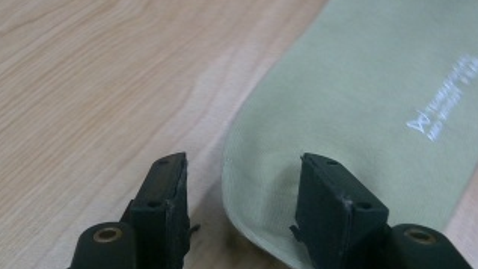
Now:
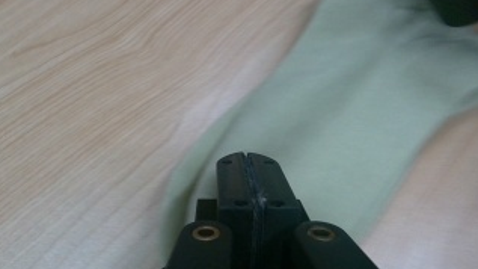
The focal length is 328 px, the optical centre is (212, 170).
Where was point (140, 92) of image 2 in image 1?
[145, 59]
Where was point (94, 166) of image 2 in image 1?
[99, 145]
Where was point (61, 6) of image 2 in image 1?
out of view
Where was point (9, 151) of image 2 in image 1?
[3, 138]
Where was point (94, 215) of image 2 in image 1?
[104, 199]
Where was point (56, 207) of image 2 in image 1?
[60, 195]
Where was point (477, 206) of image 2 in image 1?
out of view
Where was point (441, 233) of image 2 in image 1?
out of view
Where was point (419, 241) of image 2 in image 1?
out of view
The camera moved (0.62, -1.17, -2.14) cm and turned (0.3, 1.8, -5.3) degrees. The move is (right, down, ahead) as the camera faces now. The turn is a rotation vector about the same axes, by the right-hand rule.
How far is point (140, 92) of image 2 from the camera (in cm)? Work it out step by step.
Match in image 1: (145, 59)
Lens distortion: small
With the camera's turn undone = (145, 59) rotated by (-0.3, -1.8, 5.3) degrees = (145, 54)
Parallax in y = 54 - 92 = -38 px
Pixels from centre = 54 - 170 = -116 px
Depth = (focal length · move down - pixels from centre · move ahead) / parallax = (328 · (-1.17) - (-116) · (-2.14)) / (-38) = (-383.76 - 248.24) / (-38) = -632 / (-38) = 16.6 cm
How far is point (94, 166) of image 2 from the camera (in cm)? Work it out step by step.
Match in image 1: (99, 145)
Lens distortion: small
With the camera's turn undone = (99, 145) rotated by (-0.3, -1.8, 5.3) degrees = (90, 136)
Parallax in y = 136 - 166 = -30 px
Pixels from centre = 136 - 170 = -34 px
Depth = (focal length · move down - pixels from centre · move ahead) / parallax = (328 · (-1.17) - (-34) · (-2.14)) / (-30) = (-383.76 - 72.76) / (-30) = -456.52 / (-30) = 15.2 cm
